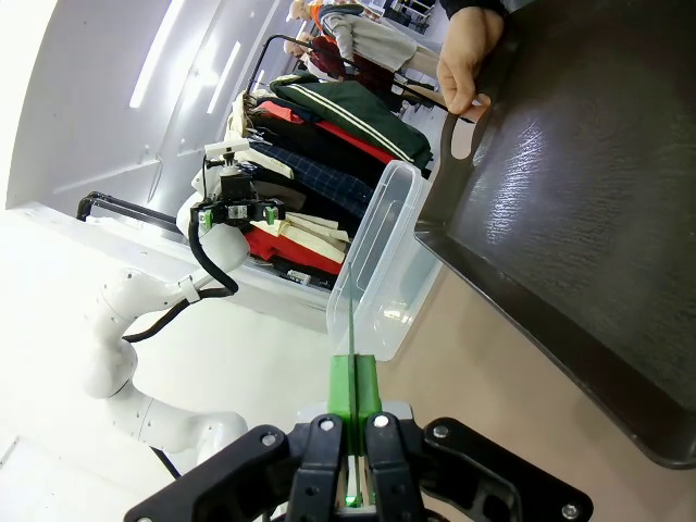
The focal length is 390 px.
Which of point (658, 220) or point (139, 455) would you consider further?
point (139, 455)

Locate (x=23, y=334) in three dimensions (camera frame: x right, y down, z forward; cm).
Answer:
(-190.3, 38.2, 170.5)

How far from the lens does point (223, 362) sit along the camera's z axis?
6.077 feet

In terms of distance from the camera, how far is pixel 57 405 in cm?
192.7

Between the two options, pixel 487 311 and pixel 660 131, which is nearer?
pixel 660 131

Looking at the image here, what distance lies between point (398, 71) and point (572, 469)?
308.9cm

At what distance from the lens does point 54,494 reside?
1938 millimetres

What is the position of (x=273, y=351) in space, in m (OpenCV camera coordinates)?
(-0.373, 0.410, 1.897)

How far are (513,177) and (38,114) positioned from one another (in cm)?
235.9

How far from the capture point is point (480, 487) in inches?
3.38

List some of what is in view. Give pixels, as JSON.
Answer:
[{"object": "board", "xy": [350, 327]}]

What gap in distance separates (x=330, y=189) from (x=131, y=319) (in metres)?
1.17

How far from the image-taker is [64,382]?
73.34 inches

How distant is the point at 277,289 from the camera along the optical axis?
2187 millimetres

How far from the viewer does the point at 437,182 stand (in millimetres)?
432

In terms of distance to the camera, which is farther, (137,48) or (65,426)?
(137,48)

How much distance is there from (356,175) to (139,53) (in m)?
2.25

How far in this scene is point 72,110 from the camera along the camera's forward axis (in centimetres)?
190.6
